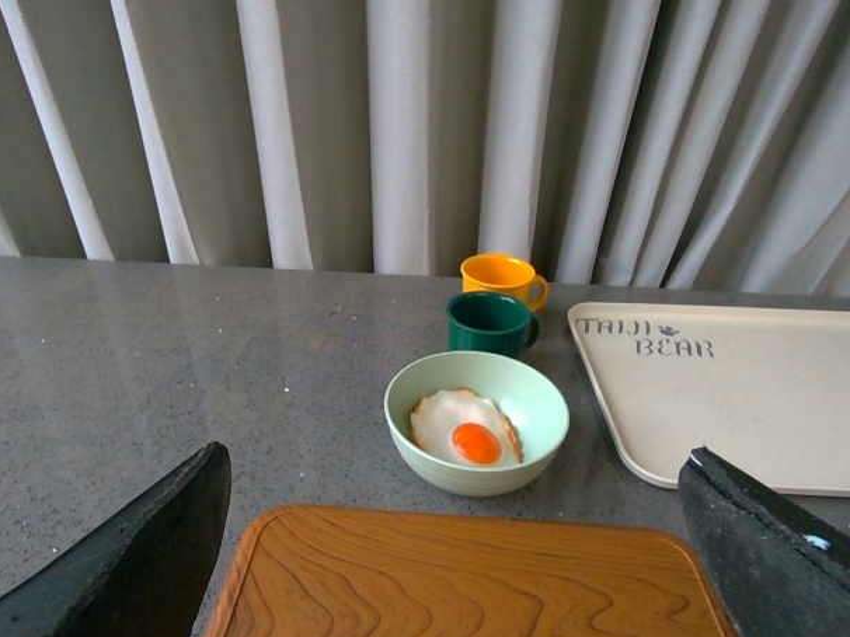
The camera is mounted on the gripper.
Operator: how much distance between gripper fingers and the wooden cutting board at <334, 588>
Robot: 25.1 cm
